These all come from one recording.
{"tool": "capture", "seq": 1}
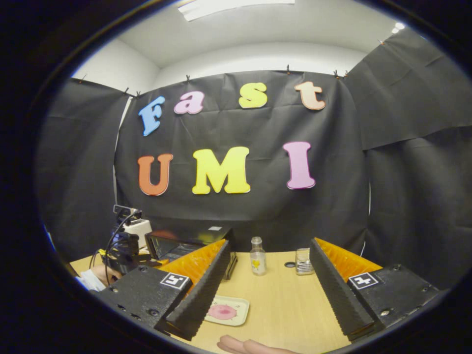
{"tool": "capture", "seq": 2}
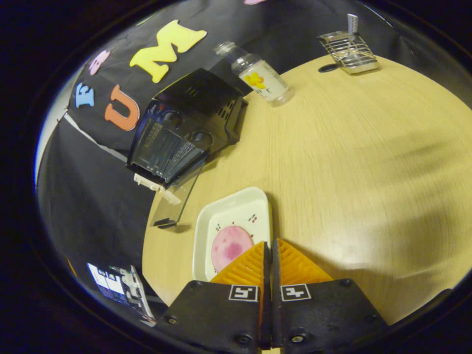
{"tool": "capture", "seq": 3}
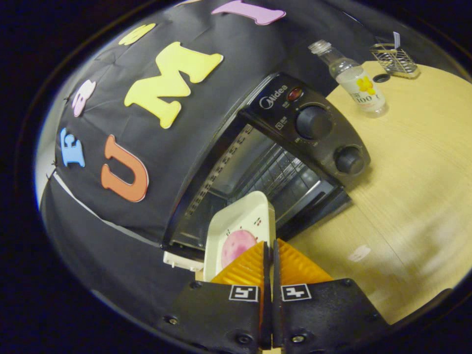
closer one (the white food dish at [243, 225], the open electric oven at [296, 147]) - the open electric oven
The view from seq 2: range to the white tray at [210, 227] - 22.9 cm
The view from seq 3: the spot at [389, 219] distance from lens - 11.3 cm
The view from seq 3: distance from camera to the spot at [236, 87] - 43.8 cm
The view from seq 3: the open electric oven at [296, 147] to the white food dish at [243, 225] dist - 12.4 cm
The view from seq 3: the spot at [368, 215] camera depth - 14.4 cm
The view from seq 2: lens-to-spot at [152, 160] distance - 49.3 cm
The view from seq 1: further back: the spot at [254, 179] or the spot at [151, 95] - the spot at [151, 95]
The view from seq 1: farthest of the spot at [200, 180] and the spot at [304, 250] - the spot at [200, 180]
